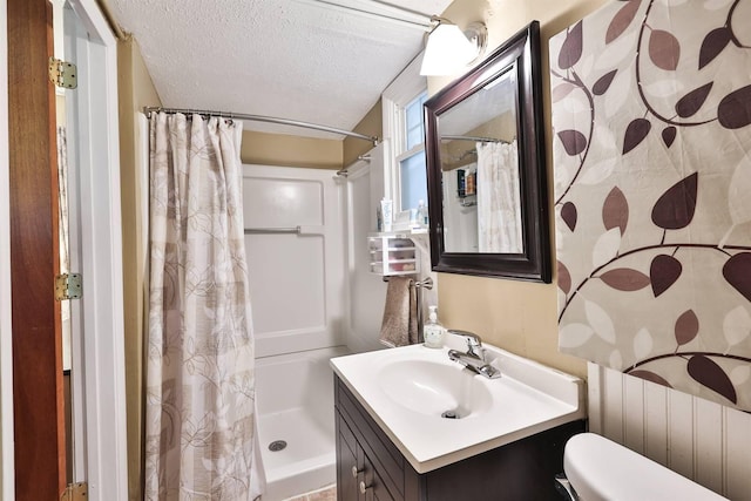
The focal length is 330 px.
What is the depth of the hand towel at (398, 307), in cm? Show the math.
Edges: (399, 276), (398, 346)
Real span ≈ 32.7 cm
Apparent span = √((399 − 398)² + (346 − 276)²) = 70 px
Depth = focal length × real span / apparent span = 330 × 32.7 / 70 = 154.2 cm
